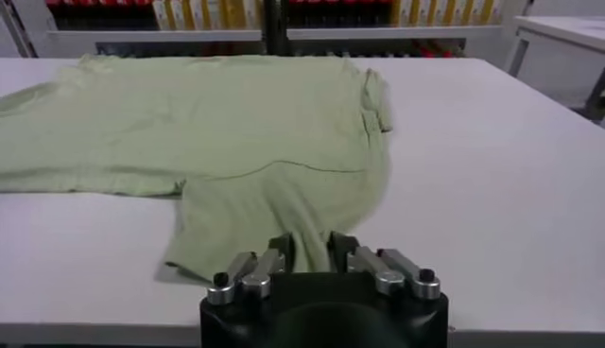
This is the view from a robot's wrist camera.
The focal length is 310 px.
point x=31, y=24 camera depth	124.8 cm
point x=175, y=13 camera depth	121.8 cm
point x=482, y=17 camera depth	125.1 cm
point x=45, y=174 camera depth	34.9 cm
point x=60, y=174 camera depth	34.9 cm
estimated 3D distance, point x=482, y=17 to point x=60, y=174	149.6 cm
